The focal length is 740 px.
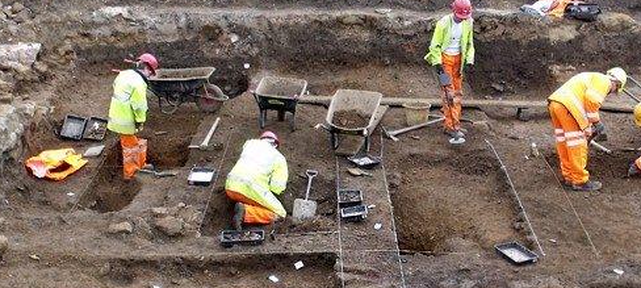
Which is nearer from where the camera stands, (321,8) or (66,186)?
(66,186)

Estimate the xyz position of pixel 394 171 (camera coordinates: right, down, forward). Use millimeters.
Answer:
(1012, 376, 10005)

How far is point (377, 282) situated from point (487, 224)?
2110mm

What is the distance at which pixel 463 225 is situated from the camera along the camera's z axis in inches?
352

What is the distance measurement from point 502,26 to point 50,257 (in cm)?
878

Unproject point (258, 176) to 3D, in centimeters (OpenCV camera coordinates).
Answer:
(-71, 38, 846)

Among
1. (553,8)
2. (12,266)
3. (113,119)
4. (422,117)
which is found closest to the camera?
(12,266)

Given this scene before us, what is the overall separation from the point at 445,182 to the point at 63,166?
16.8 ft

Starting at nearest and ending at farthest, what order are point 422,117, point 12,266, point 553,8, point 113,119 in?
point 12,266 → point 113,119 → point 422,117 → point 553,8

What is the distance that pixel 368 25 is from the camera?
43.4 ft

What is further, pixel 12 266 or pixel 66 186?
pixel 66 186

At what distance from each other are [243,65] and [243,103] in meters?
1.28

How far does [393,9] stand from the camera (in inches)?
539

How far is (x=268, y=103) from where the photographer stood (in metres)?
10.7

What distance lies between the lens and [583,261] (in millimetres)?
7916

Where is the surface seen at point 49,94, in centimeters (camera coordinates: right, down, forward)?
(-415, -76, 1140)

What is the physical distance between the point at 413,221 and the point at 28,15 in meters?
7.81

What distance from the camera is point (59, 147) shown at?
10.5 meters

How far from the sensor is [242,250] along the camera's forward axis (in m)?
7.93

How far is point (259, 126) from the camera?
36.5 feet

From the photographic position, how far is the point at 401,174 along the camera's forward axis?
10025mm

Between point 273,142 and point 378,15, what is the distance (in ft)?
17.1

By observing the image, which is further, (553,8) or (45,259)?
(553,8)
